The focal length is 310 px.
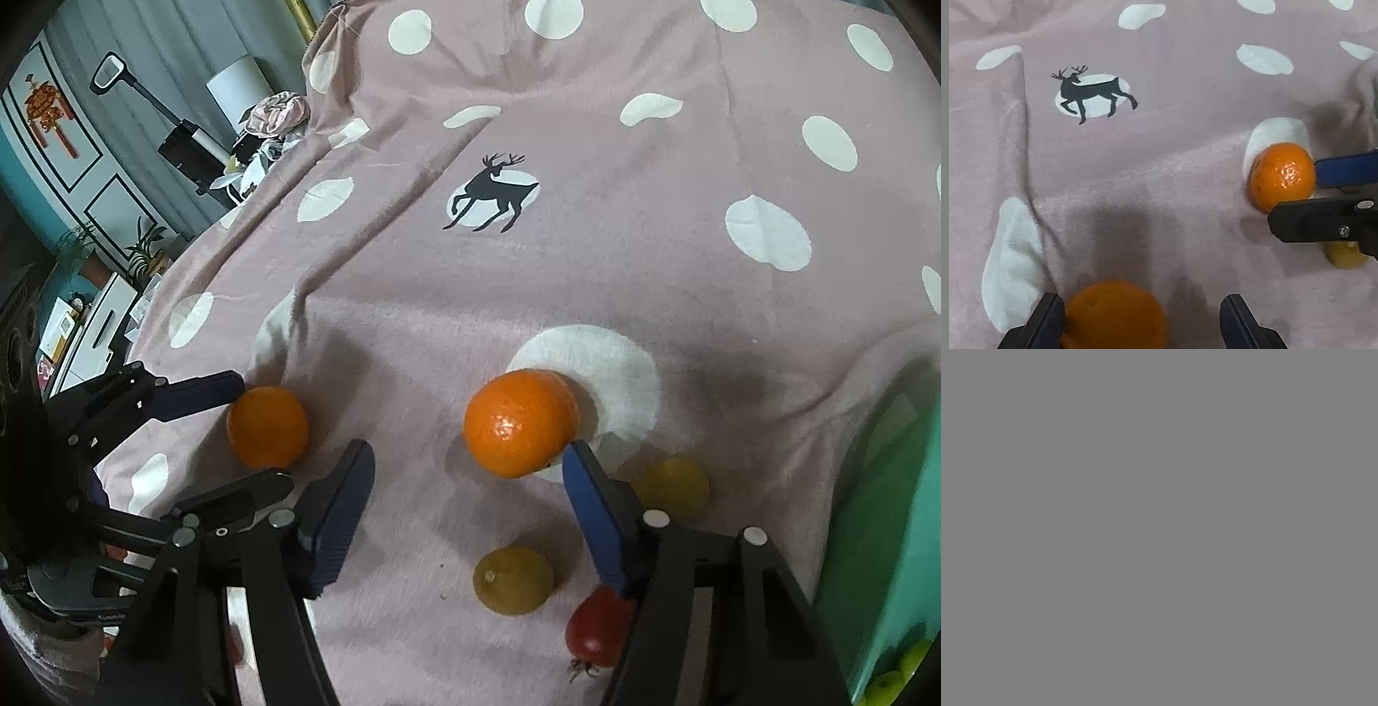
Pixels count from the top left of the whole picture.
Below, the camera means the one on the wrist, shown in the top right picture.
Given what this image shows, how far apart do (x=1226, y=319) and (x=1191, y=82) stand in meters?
0.235

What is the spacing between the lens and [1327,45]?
1.262 feet

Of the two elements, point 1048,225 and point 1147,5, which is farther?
point 1147,5

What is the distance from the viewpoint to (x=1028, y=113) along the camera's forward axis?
0.826 feet

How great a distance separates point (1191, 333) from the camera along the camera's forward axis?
139 mm

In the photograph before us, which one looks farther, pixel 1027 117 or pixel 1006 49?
pixel 1006 49

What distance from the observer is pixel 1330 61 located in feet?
1.143

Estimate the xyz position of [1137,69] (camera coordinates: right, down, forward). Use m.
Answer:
(-0.025, -0.107, 0.303)

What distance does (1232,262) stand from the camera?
16.7cm

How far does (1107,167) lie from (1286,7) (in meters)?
0.461

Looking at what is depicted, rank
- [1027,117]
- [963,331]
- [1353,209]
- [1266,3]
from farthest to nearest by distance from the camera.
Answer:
[1266,3]
[1027,117]
[963,331]
[1353,209]

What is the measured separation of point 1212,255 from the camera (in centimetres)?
17.0

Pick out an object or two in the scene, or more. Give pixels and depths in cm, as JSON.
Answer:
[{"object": "pink polka-dot cloth", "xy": [1197, 24], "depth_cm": 37.5}]

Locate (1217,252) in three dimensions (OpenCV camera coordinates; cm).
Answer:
(3.1, 4.4, 17.1)

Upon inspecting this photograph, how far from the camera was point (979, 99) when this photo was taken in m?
0.273

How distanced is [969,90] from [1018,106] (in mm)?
96

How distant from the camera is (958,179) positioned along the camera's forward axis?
0.202m

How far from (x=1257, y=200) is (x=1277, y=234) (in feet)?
0.172
